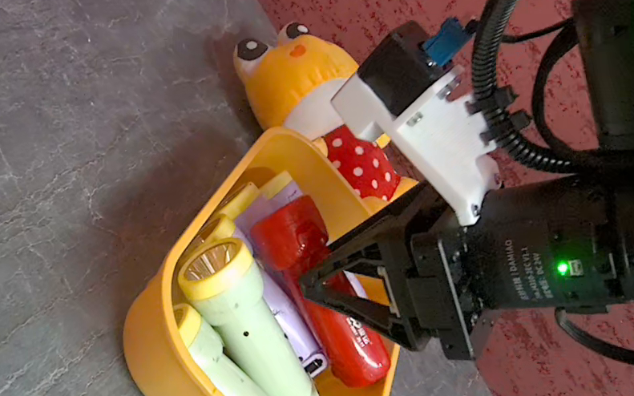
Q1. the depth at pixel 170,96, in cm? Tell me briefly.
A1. The estimated depth of pixel 170,96 from the camera is 45.9 cm.

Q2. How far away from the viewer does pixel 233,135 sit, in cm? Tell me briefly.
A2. Pixel 233,135 has a depth from the camera of 50.4 cm.

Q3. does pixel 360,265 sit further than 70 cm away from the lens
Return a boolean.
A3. false

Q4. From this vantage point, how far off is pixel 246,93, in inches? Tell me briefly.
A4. The camera sees pixel 246,93 at a depth of 21.8 in.

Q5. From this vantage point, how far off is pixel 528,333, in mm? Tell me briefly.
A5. The range from the camera to pixel 528,333 is 677 mm.

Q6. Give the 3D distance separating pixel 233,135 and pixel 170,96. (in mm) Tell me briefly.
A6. The distance separating pixel 233,135 and pixel 170,96 is roughly 71 mm.

